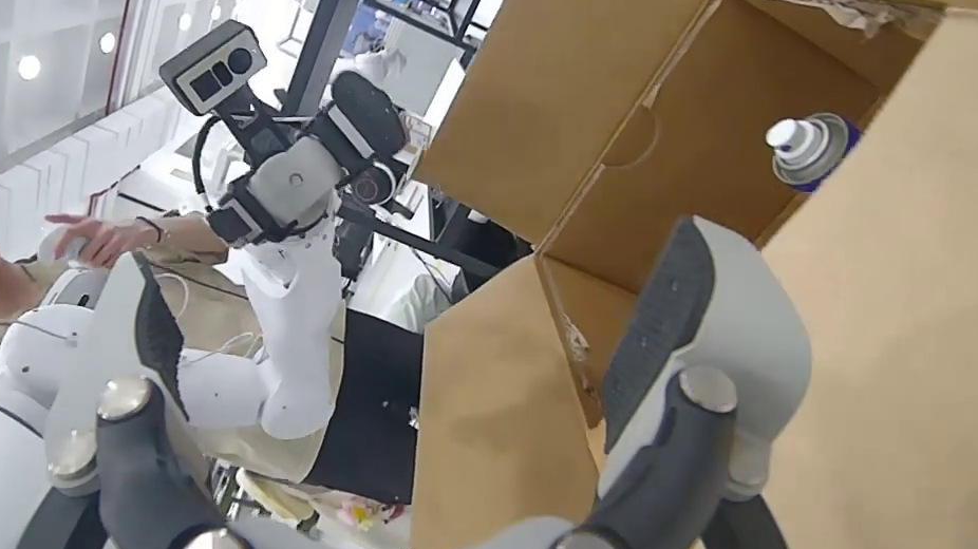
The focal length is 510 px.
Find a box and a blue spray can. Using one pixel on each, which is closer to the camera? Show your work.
Box: at (944, 480), depth ≈ 12.2 cm
Blue spray can: at (808, 148), depth ≈ 26.9 cm
Compare the depths: 12.2 < 26.9
Answer: box
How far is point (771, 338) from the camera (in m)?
0.073
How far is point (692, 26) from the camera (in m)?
0.335
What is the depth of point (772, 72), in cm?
34.3
